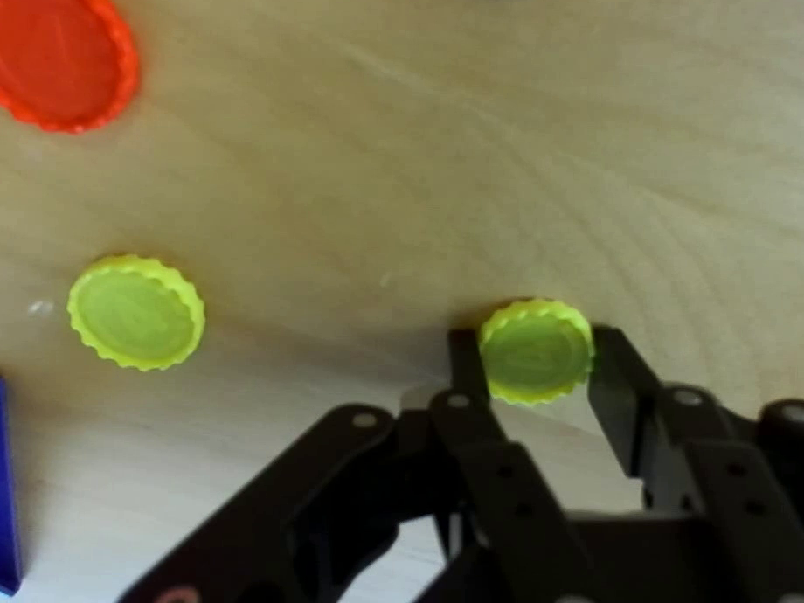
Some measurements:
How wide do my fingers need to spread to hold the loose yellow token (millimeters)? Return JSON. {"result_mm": 33}
